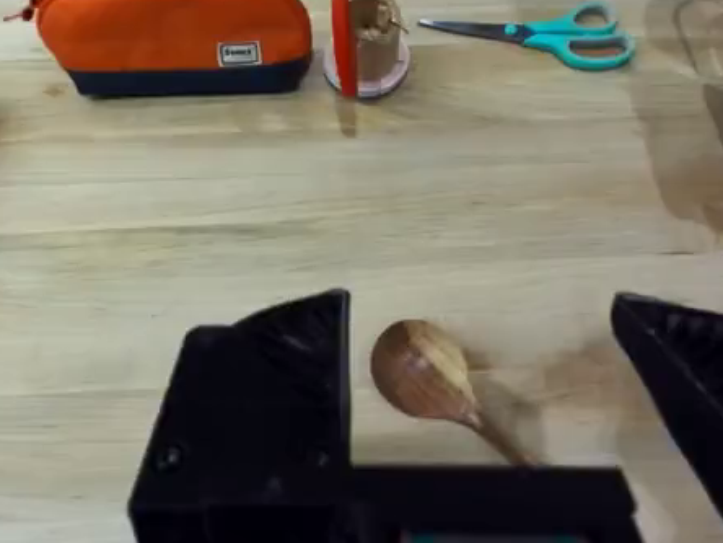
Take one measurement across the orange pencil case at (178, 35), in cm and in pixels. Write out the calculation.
Real size: about 22.9 cm
Edge pixels: (43, 39), (310, 33)
Size in pixels = sqrt((310 - 43)^2 + (39 - 33)^2) = 267 px
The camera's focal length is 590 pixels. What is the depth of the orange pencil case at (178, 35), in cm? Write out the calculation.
Distance from the camera = focal length * real size / size in pixels = 590 * 22.9 / 267 = 50.6 cm
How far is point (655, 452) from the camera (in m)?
0.454
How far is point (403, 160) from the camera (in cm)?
53.8
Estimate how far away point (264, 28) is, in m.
0.509
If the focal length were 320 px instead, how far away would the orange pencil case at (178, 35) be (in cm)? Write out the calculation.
Distance from the camera = focal length * real size / size in pixels = 320 * 22.9 / 267 = 27.4 cm
